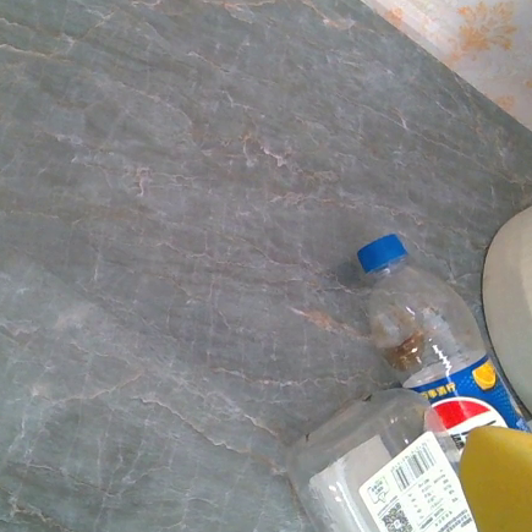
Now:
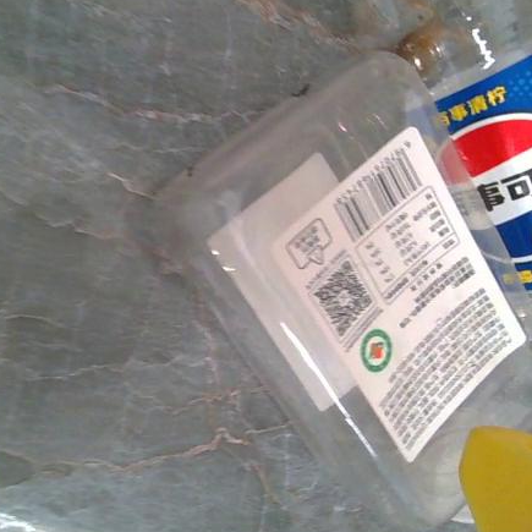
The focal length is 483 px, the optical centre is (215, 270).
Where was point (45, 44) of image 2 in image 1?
[216, 347]
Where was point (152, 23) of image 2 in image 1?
[266, 334]
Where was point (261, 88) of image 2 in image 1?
[323, 366]
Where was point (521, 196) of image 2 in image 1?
hidden
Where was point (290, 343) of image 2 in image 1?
[355, 516]
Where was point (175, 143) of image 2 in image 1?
[278, 397]
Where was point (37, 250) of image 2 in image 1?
[206, 458]
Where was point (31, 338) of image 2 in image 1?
[200, 512]
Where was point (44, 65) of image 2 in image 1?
[215, 357]
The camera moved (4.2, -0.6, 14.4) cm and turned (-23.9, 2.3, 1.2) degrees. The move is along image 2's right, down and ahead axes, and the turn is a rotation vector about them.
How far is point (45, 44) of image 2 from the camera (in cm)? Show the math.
In image 1: (216, 347)
Lens distortion: small
Without the rotation = (216, 347) rotated by (23.9, -2.3, -1.2) degrees = (196, 142)
Disparity in x = 196 - 45 = 151 px
Pixels from centre = 196 - 215 = -19 px
Depth = (focal length · move right - pixels from centre · move ahead) / disparity = (483 · 4.2 - (-19) · 14.4) / 151 = (2028.6 - (-273.6)) / 151 = 2302.2 / 151 = 15.2 cm
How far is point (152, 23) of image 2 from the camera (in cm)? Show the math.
In image 1: (266, 334)
Lens distortion: small
Without the rotation = (266, 334) rotated by (23.9, -2.3, -1.2) degrees = (247, 127)
Disparity in y = 127 - 23 = 104 px
Pixels from centre = 127 - 270 = -143 px
Depth = (focal length · move down - pixels from centre · move ahead) / disparity = (483 · (-0.6) - (-143) · 14.4) / 104 = (-289.8 - (-2059.2)) / 104 = 1769.4 / 104 = 17.0 cm
